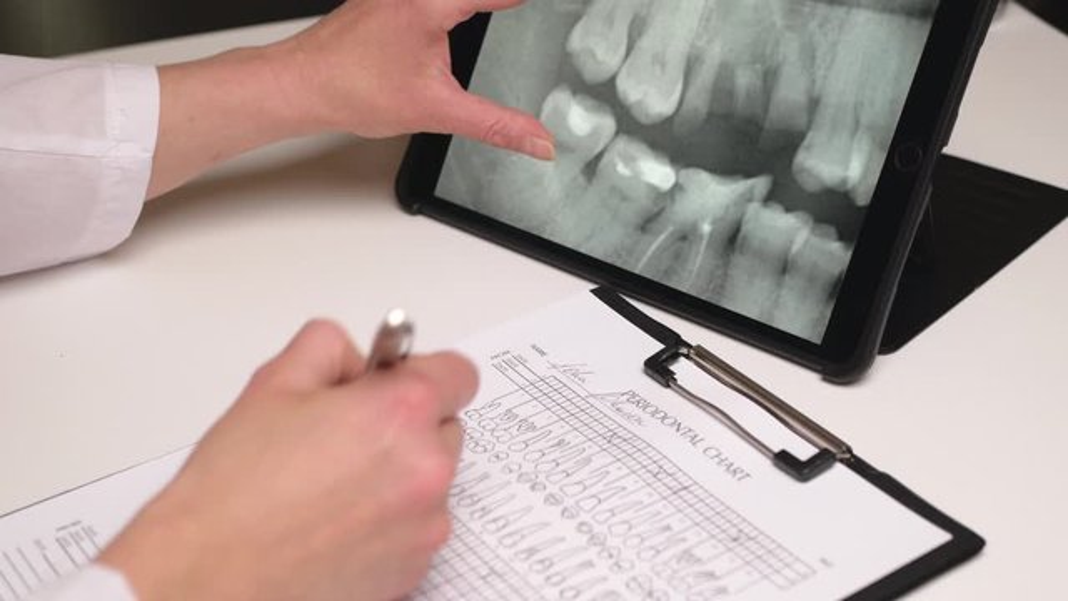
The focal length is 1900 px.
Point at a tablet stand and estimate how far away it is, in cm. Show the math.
Position in the image: (967, 241)
Opposite edges: (880, 351), (1023, 179)
Apparent size = √((1023 - 880)² + (351 - 179)²) = 224 px
Actual size ≈ 11.5 cm
Depth = focal length × actual size / apparent size = 1900 × 11.5 / 224 = 97.5 cm
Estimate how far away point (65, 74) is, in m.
0.93
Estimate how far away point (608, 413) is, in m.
0.83
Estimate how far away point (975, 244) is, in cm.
96.6
